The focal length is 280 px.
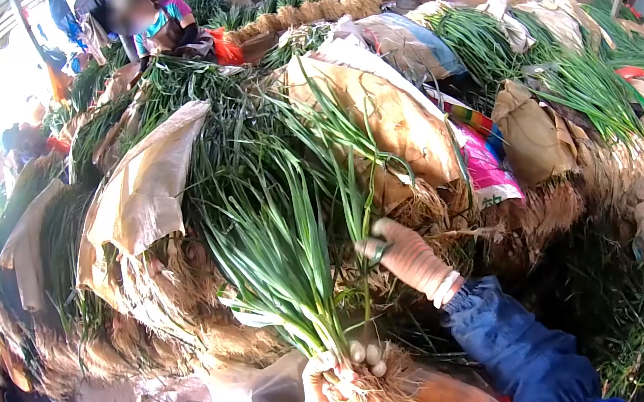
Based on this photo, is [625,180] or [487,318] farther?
[625,180]

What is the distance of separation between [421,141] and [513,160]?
12.63 inches

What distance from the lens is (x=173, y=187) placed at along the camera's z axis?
524mm

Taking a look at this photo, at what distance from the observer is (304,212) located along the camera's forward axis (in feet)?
1.354

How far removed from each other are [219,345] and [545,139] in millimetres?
901

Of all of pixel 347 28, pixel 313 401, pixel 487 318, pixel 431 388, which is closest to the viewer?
pixel 487 318

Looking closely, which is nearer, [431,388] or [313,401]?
[313,401]

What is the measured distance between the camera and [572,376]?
0.159 meters

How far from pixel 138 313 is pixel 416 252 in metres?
0.564

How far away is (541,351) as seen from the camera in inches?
8.50

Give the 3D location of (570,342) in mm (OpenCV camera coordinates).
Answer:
(290, 167, 202)

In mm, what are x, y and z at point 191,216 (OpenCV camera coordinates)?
(-266, 28, 525)

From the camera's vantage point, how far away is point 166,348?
62.2 centimetres

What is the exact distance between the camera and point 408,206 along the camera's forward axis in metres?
0.462

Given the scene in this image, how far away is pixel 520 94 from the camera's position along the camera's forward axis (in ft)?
1.949

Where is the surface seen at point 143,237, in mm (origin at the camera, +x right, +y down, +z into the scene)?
(-336, 59, 444)

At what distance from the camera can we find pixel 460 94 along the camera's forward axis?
0.747 m

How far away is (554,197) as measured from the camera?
513 mm

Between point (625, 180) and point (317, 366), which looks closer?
point (317, 366)

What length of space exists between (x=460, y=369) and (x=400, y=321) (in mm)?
196

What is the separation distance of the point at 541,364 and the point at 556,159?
0.534m

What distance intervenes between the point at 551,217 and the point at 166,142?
0.959m

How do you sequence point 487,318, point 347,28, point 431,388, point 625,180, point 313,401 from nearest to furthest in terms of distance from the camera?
point 487,318
point 313,401
point 431,388
point 625,180
point 347,28
